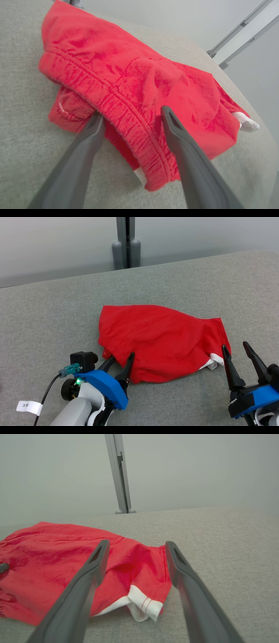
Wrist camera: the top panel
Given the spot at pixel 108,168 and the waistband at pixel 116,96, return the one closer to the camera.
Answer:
Pretty sure it's the waistband at pixel 116,96.
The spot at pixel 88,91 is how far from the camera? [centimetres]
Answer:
Around 8.9 centimetres.
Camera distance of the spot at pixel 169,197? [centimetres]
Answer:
The camera is 14.4 centimetres from the spot at pixel 169,197.
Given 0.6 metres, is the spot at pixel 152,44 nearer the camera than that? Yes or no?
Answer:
yes
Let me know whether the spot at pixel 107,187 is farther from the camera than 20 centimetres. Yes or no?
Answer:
no
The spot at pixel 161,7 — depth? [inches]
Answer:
Estimated at 24.8 inches.
